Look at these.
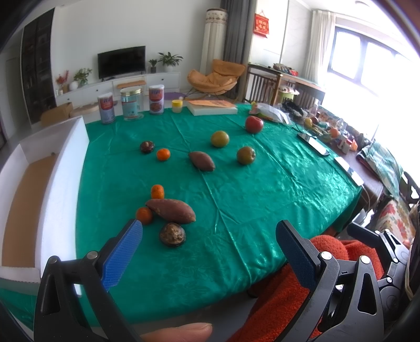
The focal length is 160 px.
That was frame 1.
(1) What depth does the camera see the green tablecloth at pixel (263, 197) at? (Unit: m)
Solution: 0.346m.
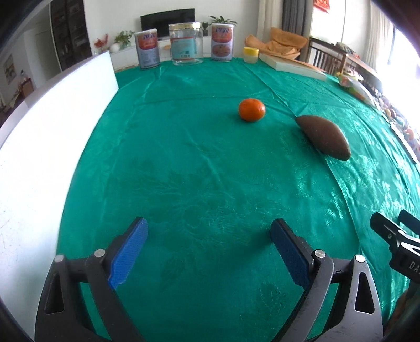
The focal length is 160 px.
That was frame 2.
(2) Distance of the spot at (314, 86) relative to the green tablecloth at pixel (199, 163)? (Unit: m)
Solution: 0.402m.
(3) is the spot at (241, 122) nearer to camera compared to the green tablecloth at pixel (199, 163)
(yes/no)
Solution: No.
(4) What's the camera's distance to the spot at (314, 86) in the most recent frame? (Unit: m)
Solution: 0.317m.
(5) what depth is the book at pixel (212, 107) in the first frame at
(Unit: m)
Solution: 0.671m.
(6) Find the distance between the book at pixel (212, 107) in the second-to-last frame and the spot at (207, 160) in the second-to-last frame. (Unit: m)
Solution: 0.398m.
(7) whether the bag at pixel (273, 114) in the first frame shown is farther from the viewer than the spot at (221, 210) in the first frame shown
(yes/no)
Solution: Yes.
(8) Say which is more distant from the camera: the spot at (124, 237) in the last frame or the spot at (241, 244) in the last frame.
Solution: The spot at (241, 244) in the last frame.
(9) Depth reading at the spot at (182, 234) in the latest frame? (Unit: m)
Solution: 0.114m.
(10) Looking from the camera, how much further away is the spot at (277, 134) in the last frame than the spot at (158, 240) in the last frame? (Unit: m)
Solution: 0.072m.
